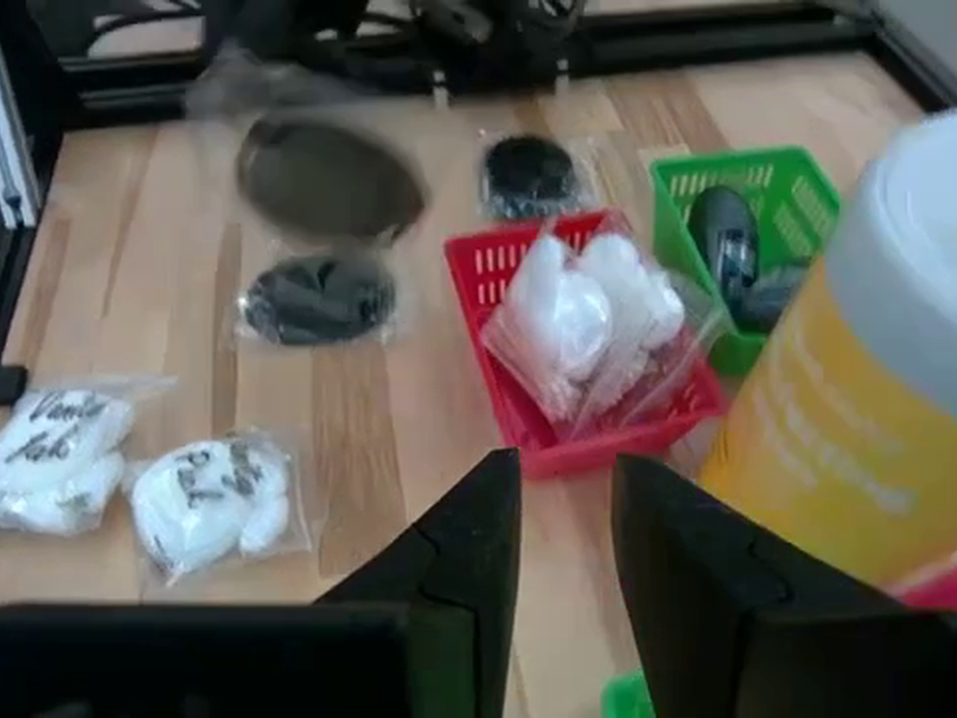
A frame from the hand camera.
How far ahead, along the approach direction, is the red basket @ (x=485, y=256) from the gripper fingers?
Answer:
~29.6 centimeters
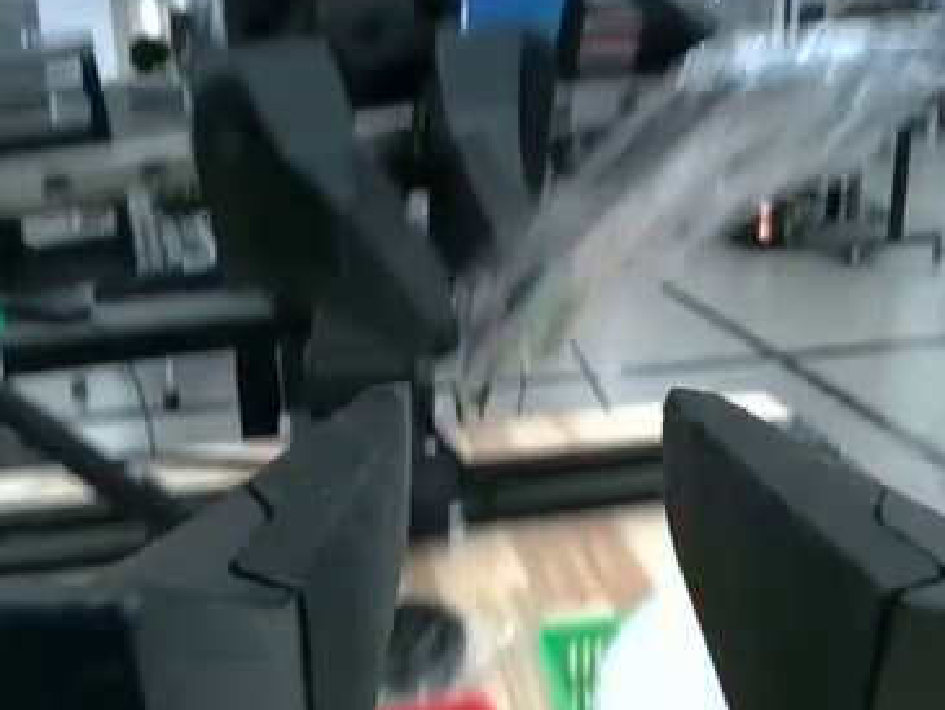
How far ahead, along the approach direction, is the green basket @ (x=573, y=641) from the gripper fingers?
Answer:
~24.3 centimeters
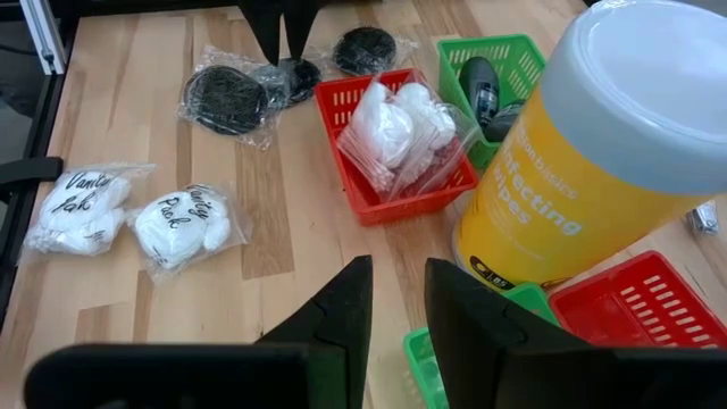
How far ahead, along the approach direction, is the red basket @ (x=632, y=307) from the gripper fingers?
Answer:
~17.2 centimeters
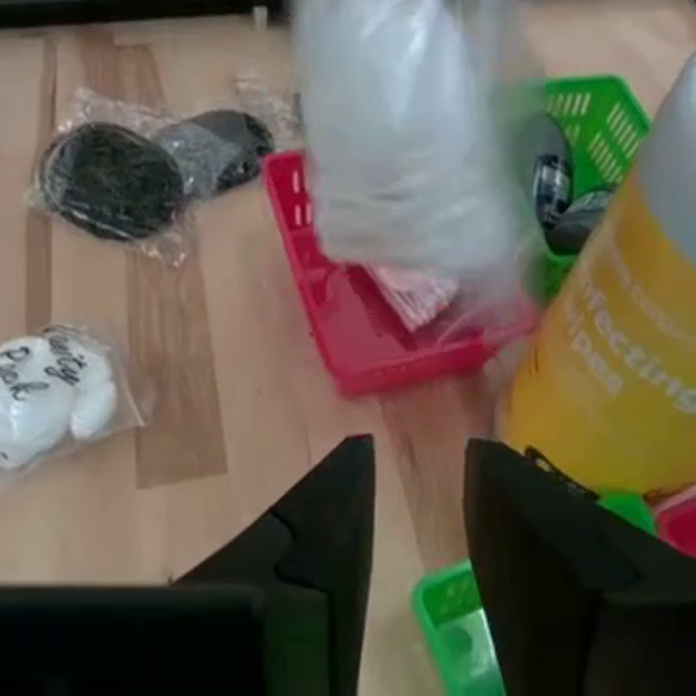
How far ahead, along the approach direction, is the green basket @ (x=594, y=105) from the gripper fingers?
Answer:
~37.6 centimeters
